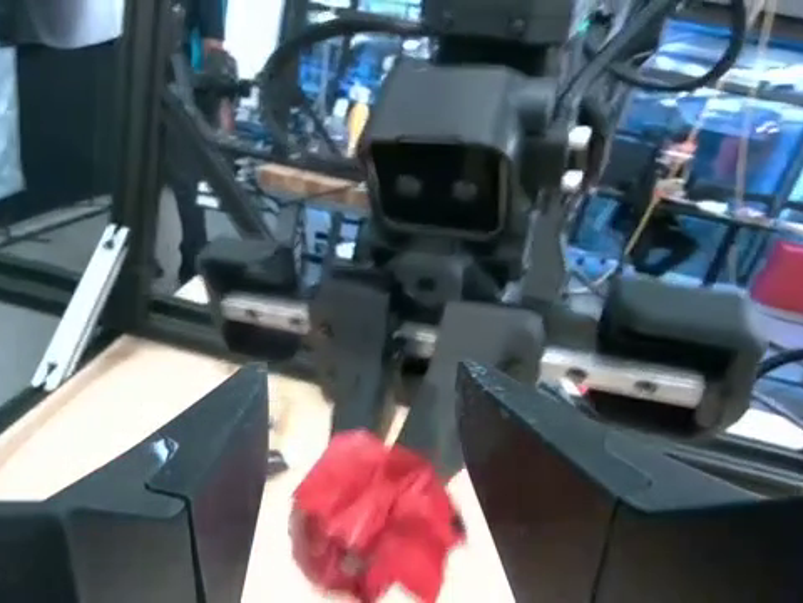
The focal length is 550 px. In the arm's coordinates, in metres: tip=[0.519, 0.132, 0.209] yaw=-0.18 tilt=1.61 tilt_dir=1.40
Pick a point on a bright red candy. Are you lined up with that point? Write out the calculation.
Bright red candy: pixel (388, 550)
Spot straight below the gripper: below the picture
Error right in the picture ≈ 0.010 m
Error up in the picture ≈ -0.001 m
Picture right, in the arm's axes = (cos(yaw), sin(yaw)) = (cos(-0.18), sin(-0.18)) = (0.984, -0.179)
Picture up, in the arm's axes = (-sin(yaw), cos(yaw)) = (0.179, 0.984)
Move = error right × picture right + error up × picture up = 0.010 × (0.984, -0.179) + (-0.001) × (0.179, 0.984) = (0.010, -0.003) m
New position = tip + move = (0.519, 0.132) + (0.010, -0.003) = (0.529, 0.129) m
Length of the move = √(0.010² + (-0.003)²) = 0.010 m
Lined up (within 0.02 m)? 0.010 < 0.02, so yes
